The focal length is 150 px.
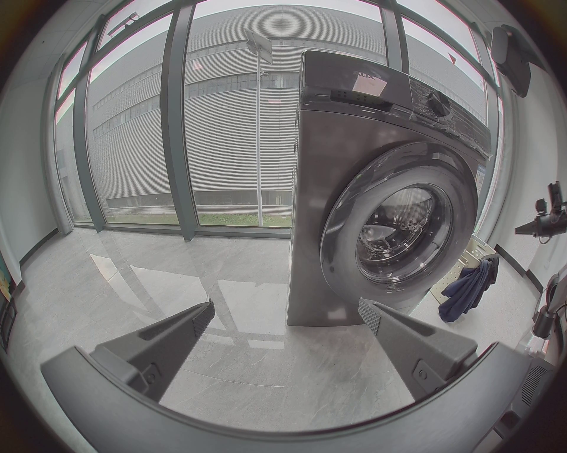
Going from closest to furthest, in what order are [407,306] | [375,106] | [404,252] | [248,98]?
[375,106]
[404,252]
[407,306]
[248,98]

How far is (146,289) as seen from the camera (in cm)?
65.8

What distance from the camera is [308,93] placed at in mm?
211

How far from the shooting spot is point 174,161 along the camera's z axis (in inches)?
33.68

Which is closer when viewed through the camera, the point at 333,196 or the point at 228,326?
the point at 333,196

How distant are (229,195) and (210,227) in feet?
1.096

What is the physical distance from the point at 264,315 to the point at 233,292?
20.7 centimetres

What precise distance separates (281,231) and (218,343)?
0.836 metres

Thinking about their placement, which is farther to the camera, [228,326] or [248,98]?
[248,98]

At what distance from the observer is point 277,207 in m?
1.134

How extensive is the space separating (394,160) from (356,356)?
0.666m

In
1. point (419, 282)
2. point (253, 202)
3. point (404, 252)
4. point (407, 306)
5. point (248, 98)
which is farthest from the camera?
point (253, 202)

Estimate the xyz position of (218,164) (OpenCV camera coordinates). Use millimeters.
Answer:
(-448, -432, 986)

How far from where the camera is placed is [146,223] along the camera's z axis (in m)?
1.208

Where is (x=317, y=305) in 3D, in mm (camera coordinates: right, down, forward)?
(117, 267, 479)

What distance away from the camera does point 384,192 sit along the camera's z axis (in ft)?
0.881

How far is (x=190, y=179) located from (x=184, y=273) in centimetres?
69.3

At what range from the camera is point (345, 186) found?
293 millimetres

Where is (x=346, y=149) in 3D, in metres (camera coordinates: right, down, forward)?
(0.118, -0.144, 0.256)

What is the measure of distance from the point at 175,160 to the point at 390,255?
128.5cm

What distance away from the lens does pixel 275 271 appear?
2.881 ft

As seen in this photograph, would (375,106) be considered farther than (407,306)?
No

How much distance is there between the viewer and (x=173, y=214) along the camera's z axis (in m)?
1.162
